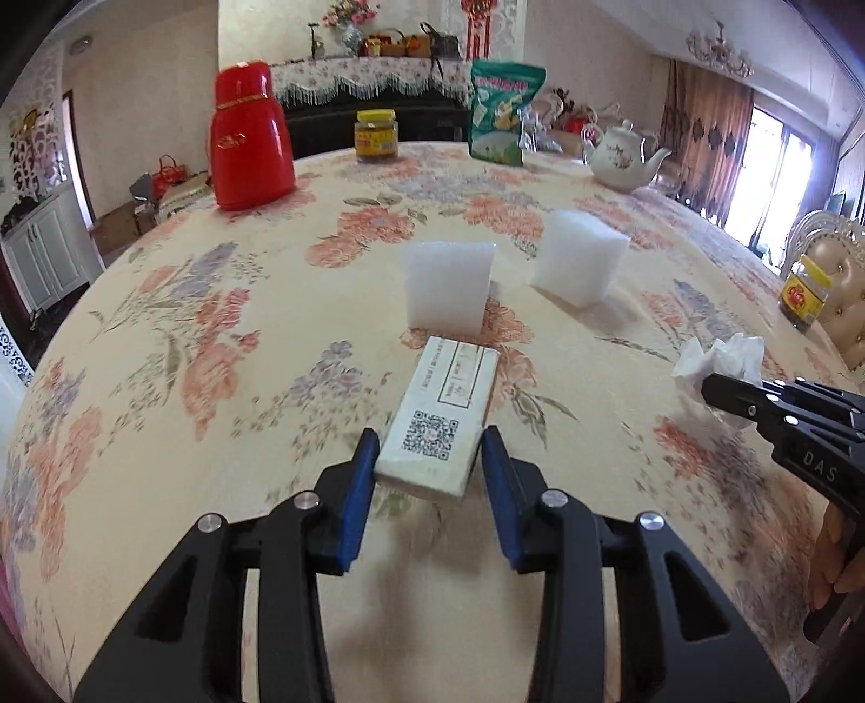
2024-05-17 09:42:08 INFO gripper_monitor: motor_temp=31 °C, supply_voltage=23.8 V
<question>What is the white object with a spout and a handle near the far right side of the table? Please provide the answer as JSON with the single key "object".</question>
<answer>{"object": "teapot"}</answer>
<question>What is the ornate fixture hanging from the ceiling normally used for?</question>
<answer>Lighting a room</answer>
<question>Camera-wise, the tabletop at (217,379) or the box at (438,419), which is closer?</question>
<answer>the box</answer>
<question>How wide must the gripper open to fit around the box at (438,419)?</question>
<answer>32 mm</answer>
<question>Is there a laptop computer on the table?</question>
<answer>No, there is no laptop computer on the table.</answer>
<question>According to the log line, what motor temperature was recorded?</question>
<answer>31 °C</answer>
